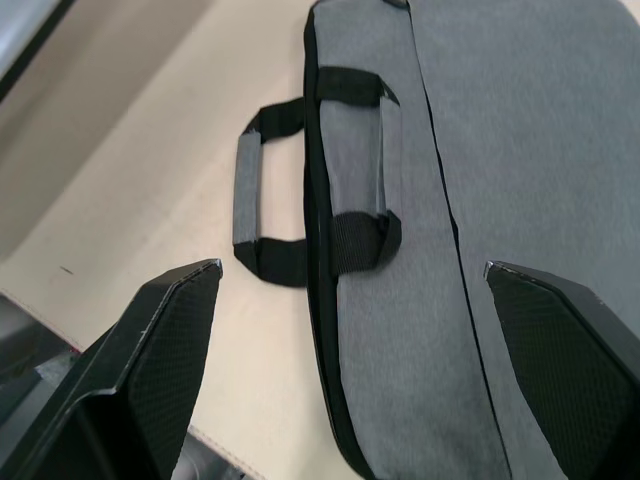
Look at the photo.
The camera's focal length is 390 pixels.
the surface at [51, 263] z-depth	249mm
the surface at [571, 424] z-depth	70mm
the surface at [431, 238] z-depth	217mm
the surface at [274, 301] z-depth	232mm
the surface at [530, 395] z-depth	83mm
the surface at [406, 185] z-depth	232mm
